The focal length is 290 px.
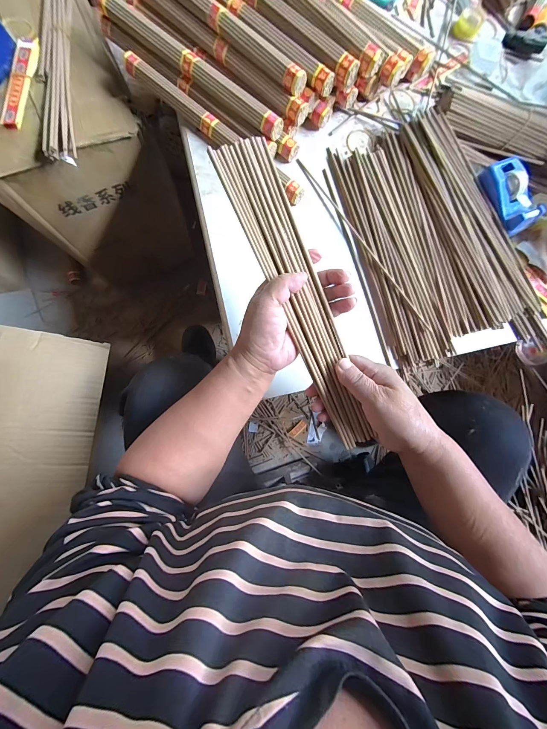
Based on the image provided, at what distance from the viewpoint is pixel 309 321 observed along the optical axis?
291mm

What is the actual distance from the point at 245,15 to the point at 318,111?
148 millimetres

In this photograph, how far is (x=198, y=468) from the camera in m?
0.289

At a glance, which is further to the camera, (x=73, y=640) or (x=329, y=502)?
(x=329, y=502)

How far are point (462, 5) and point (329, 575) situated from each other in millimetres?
853

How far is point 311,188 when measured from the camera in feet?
1.388

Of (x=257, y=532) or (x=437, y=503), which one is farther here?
(x=437, y=503)

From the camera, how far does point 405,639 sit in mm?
163

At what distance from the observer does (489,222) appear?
405mm

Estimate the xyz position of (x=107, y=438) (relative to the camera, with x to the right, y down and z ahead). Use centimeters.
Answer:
(-25.2, 11.3, 43.3)

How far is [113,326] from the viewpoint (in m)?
0.806

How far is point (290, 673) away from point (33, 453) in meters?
0.415

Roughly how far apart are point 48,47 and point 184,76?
0.812ft

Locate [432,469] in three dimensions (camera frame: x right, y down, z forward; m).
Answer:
(0.148, 0.098, 0.266)

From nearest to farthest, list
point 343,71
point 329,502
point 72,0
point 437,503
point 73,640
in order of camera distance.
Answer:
point 73,640, point 329,502, point 437,503, point 343,71, point 72,0

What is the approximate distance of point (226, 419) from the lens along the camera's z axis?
296 millimetres

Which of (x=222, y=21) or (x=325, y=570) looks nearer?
(x=325, y=570)

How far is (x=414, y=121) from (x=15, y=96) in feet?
1.931

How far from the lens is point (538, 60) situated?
1.627 ft

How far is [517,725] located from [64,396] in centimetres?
50.0

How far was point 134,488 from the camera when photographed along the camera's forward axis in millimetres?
264

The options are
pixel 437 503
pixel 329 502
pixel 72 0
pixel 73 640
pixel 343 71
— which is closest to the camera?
pixel 73 640

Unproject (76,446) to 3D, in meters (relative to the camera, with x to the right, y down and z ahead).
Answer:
(-0.280, 0.116, 0.405)
